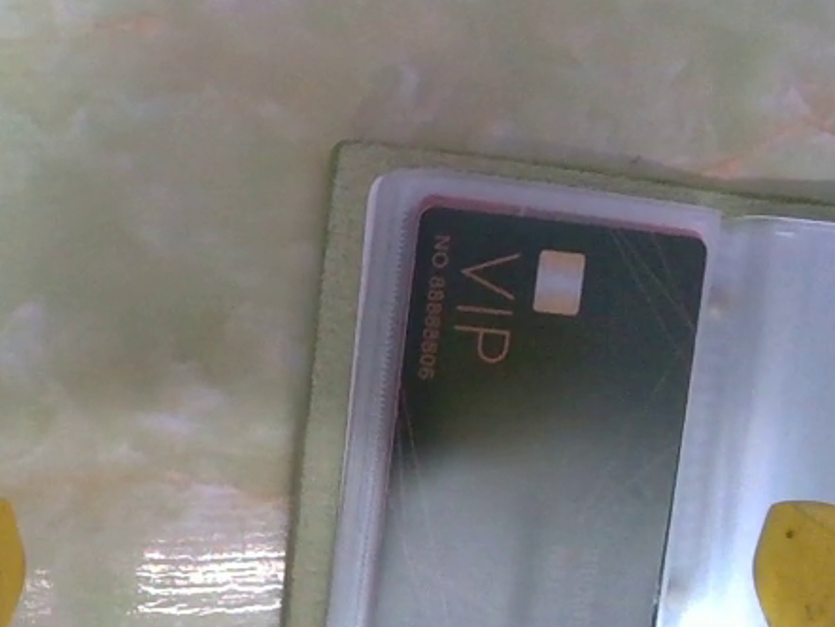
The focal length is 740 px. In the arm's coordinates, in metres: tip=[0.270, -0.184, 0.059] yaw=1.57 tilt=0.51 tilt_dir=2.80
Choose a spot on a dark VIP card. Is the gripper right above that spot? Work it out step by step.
Dark VIP card: at (543, 384)
Where the gripper would land: (344, 415)
Gap right in the image ≈ 0.034 m
Gap up in the image ≈ 0.007 m
Image right, in the arm's axes = (cos(yaw), sin(yaw)) = (cos(1.57), sin(1.57)) = (0.001, 1.000)
Image up, in the arm's axes = (-sin(yaw), cos(yaw)) = (-1.000, 0.001)
Move = gap right × image right + gap up × image up = 0.034 × (0.001, 1.000) + 0.007 × (-1.000, 0.001) = (-0.007, 0.034) m
Goal = tip + move = (0.270, -0.184) + (-0.007, 0.034) = (0.263, -0.150) m
Length of the move = √((-0.007)² + 0.034²) = 0.035 m
Lined up (within 0.02 m)? 0.035 ≥ 0.02, so no
